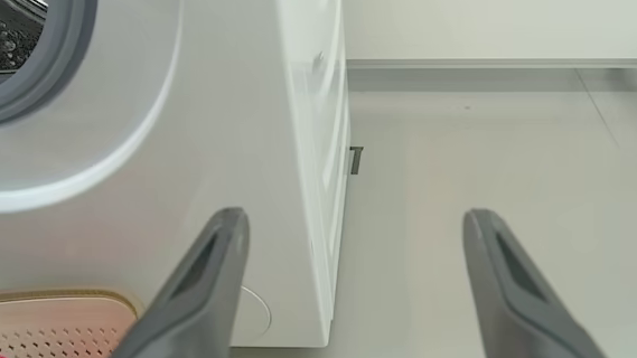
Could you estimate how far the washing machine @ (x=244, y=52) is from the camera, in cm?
It's 38.0 cm away.
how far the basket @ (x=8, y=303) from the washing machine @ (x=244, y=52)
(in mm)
It's about 337 mm.
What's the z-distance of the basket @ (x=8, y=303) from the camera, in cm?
Its depth is about 50.6 cm.
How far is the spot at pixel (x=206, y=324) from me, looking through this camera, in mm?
Roughly 83 mm.
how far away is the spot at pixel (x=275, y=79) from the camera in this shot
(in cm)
About 39.0 cm from the camera.
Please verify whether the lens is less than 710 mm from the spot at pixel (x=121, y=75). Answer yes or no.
yes
